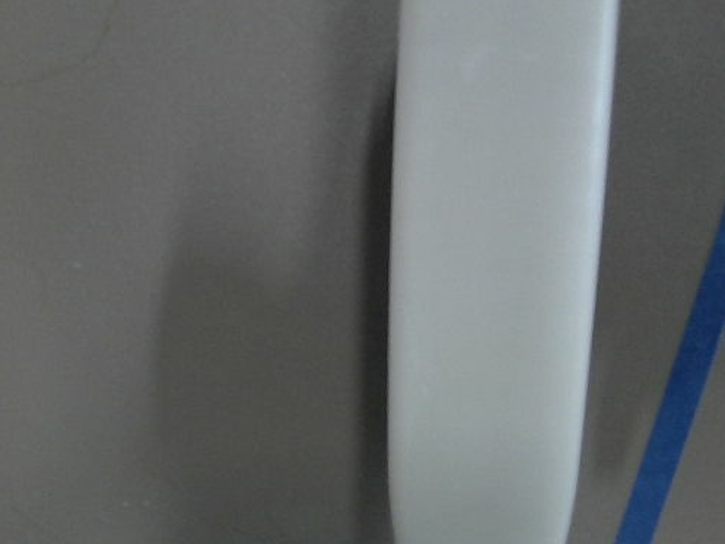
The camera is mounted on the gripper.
pixel [184, 328] depth (from camera) (m): 0.185
measured depth of pixel [286, 509] (m): 0.192
greater camera distance (pixel [520, 143], pixel [5, 158]): pixel [5, 158]
pixel [660, 320] depth (from camera) (m): 0.180
pixel [89, 29] camera range (m): 0.174
straight-line distance pixel [184, 328] to pixel [5, 158] (m): 0.065
